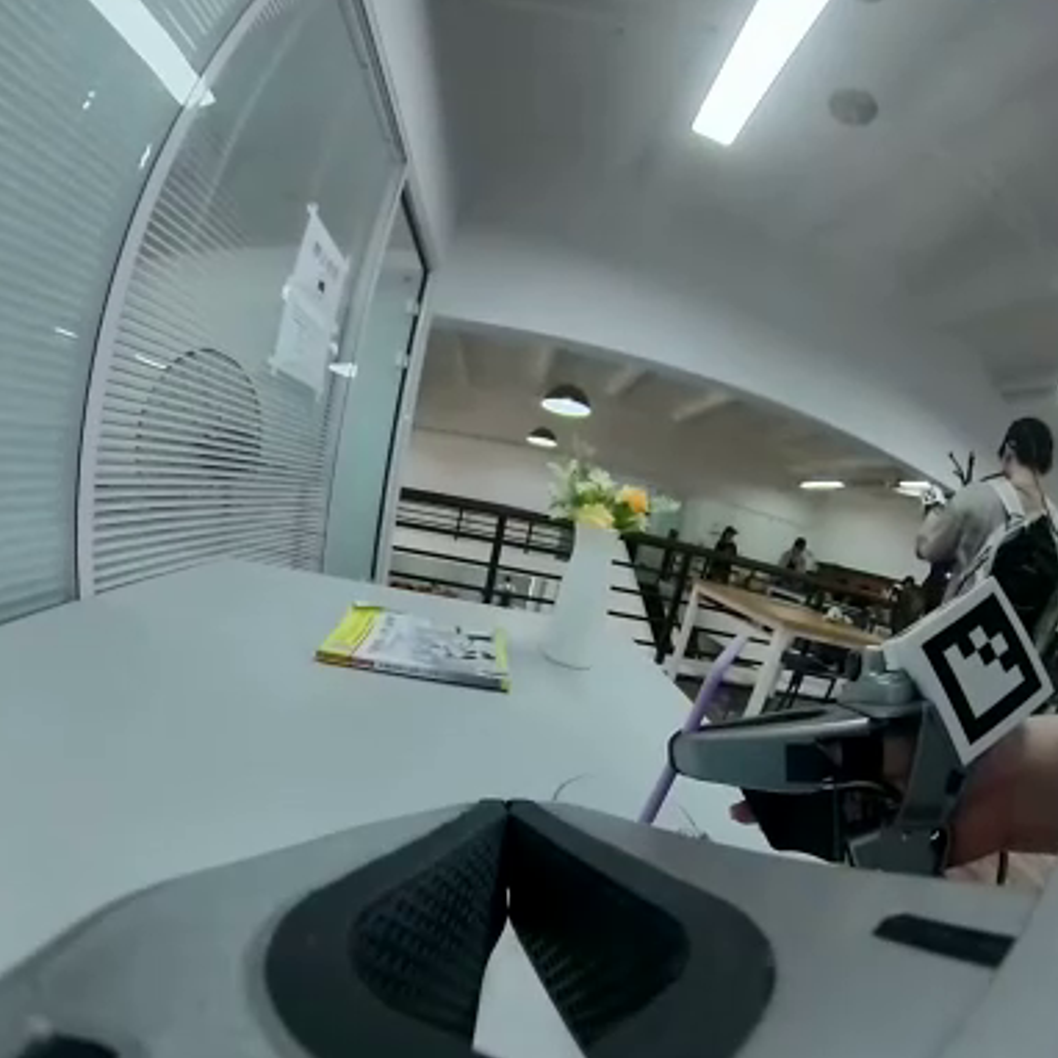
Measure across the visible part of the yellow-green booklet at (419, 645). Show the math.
Actual size ≈ 25.7 cm
Edges: (334, 632), (506, 660)
Size in the image = √((506 - 334)² + (660 - 632)²) = 174 px
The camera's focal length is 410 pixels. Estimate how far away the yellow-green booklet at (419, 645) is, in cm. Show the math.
Depth = focal length × actual size / size in the image = 410 × 25.7 / 174 = 60.6 cm
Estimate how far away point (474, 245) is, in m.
2.266
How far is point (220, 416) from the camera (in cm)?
79.0
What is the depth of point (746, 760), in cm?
18.9
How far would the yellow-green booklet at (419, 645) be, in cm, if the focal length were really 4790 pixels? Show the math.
Depth = focal length × actual size / size in the image = 4790 × 25.7 / 174 = 707.5 cm
